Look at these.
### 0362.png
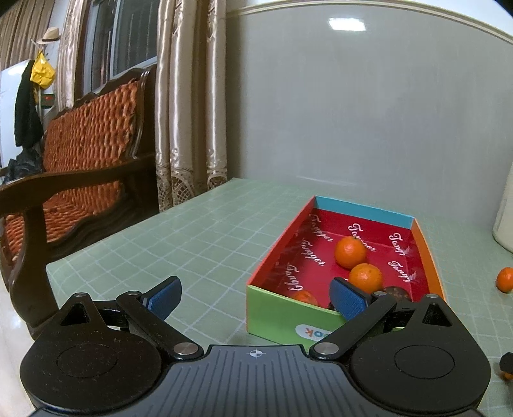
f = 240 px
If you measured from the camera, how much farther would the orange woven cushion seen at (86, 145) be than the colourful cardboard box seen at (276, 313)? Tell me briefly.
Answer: About 67.6cm.
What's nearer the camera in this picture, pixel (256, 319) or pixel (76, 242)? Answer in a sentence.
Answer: Pixel (256, 319) is the nearer one.
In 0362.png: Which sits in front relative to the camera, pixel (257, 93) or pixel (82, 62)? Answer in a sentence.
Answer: That would be pixel (257, 93).
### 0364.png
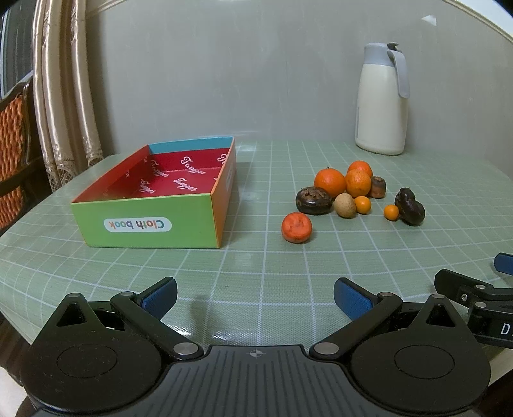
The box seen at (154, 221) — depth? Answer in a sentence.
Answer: I'd say 20.6cm.
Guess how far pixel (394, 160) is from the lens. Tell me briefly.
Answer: Somewhere near 44.6cm.
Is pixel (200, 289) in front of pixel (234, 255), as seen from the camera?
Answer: Yes.
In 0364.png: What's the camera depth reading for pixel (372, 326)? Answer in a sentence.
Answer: It's about 6.7cm away.
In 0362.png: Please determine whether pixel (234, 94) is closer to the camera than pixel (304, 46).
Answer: No.
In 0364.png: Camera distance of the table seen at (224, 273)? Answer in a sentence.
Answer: I'd say 19.6cm.
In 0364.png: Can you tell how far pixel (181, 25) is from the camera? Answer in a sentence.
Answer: It's 46.6cm away.
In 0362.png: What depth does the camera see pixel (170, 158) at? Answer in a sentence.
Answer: Its depth is about 63.4cm.
